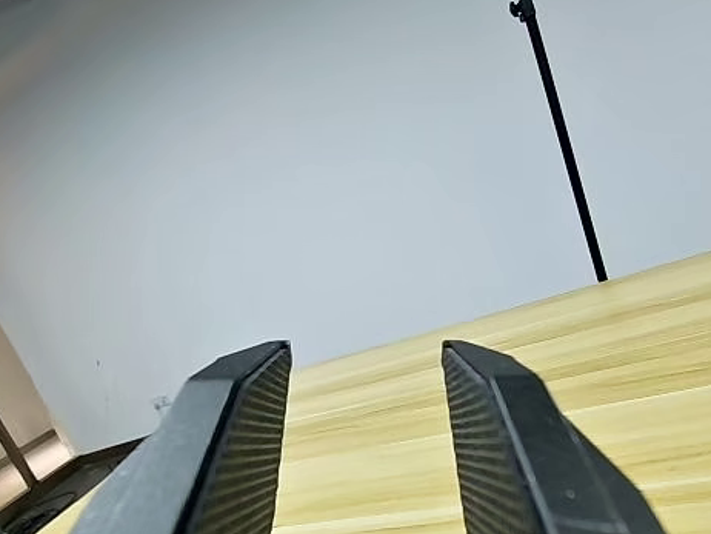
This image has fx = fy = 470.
(1) At what distance from the camera does the spot at pixel x=528, y=393 appear?
Solution: 71 mm.
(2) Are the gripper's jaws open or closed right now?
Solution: The gripper's jaws are open with a gap between them.
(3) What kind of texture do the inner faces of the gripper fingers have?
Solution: Ridged, with parallel grooves
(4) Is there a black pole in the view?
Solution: Yes, there is.
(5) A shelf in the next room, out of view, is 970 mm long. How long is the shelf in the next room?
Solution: 970 mm
(6) Is the distance from the camera to the spot at pixel x=414, y=394 greater than the distance to the thin stand near x=556, y=111? Yes or no?
Solution: No.
(7) Which is farther away in this picture, the spot at pixel x=210, y=445 or the spot at pixel x=330, y=450?
Solution: The spot at pixel x=330, y=450, I'd say.
(8) Measure the straight-line distance from the thin stand near x=556, y=111 to the spot at pixel x=620, y=313.
Solution: Estimated: 459 mm.
